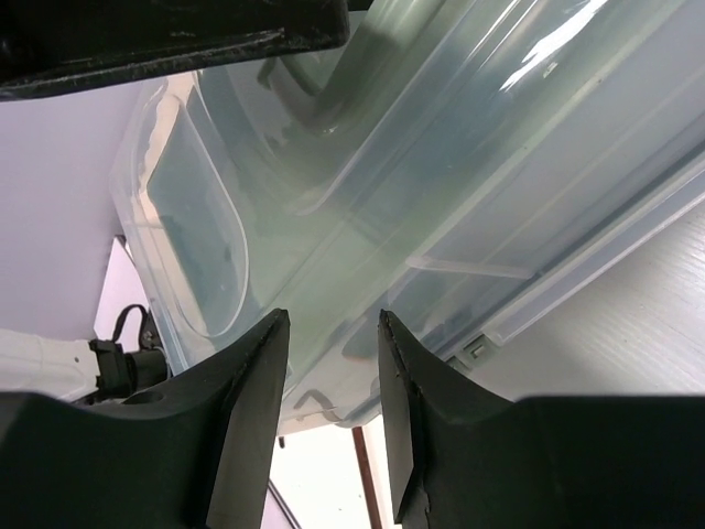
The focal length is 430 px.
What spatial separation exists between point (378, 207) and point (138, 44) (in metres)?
0.142

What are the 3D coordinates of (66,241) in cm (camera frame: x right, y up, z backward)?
(-50.6, 5.2, -75.4)

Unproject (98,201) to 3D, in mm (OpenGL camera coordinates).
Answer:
(-445, 123, -749)

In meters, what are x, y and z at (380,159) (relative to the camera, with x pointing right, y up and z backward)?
(0.014, 0.056, -0.217)

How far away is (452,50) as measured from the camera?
0.189m

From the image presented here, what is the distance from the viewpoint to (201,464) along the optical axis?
6.3 cm

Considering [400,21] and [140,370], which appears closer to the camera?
[400,21]

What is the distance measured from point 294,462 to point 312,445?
39 mm

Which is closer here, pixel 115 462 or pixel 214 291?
pixel 115 462

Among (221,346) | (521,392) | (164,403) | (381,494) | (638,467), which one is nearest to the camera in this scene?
(638,467)

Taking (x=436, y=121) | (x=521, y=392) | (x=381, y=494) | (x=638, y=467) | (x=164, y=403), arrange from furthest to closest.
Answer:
(x=381, y=494) → (x=521, y=392) → (x=436, y=121) → (x=164, y=403) → (x=638, y=467)

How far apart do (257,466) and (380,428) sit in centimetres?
31.3

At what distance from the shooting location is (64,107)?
634mm

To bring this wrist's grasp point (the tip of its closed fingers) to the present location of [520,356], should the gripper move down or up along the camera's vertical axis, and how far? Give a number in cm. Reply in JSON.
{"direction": "down", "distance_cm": 4.4}

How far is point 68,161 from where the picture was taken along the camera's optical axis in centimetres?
68.1

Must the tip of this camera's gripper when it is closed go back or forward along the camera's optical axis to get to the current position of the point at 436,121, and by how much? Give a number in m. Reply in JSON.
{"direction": "forward", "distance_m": 0.047}

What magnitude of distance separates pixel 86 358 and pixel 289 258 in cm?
41.9

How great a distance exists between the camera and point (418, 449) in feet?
0.229

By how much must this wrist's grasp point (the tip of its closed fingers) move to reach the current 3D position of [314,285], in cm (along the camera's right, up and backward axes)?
(-1.5, 0.8, -9.4)

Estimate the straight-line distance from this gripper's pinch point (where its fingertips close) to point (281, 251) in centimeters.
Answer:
11.4

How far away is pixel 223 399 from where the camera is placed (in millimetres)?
77

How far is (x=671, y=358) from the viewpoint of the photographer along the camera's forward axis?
249 mm

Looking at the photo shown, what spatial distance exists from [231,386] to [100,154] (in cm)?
76.7

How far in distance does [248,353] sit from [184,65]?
0.217ft

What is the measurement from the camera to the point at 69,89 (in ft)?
0.315

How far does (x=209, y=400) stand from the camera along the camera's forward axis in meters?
0.073
